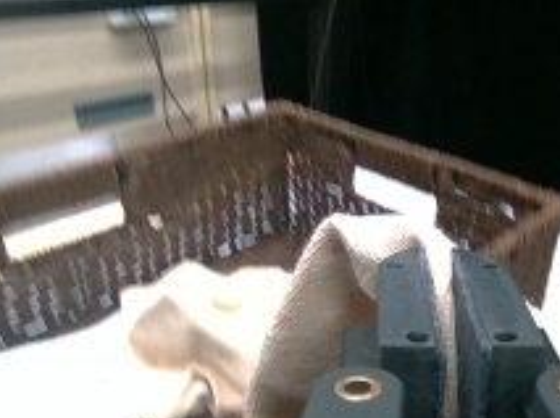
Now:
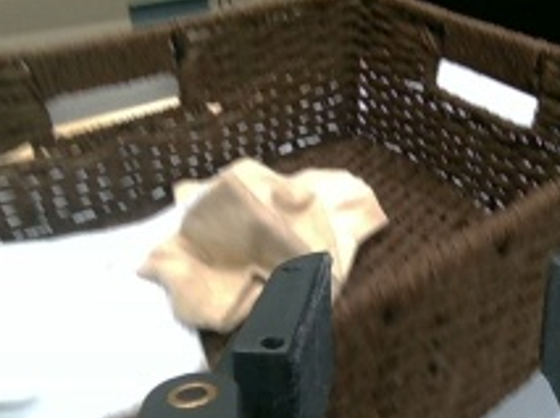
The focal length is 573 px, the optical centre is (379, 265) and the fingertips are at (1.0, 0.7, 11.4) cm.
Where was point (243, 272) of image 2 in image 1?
[184, 371]
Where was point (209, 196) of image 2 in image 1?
[152, 308]
